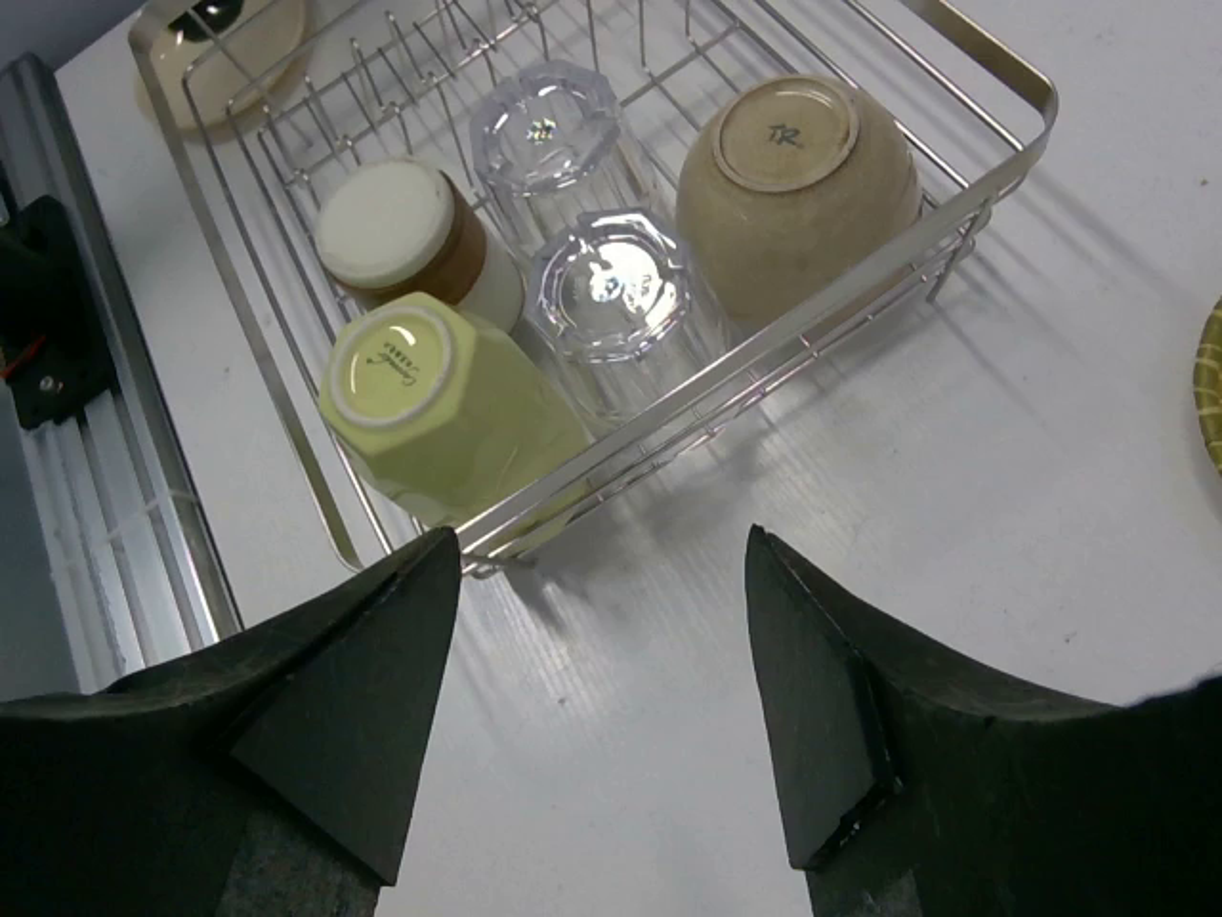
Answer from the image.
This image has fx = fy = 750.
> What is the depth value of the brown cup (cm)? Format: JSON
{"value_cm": 31.6}
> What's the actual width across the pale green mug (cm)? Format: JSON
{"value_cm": 7.2}
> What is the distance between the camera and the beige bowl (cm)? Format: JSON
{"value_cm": 30.0}
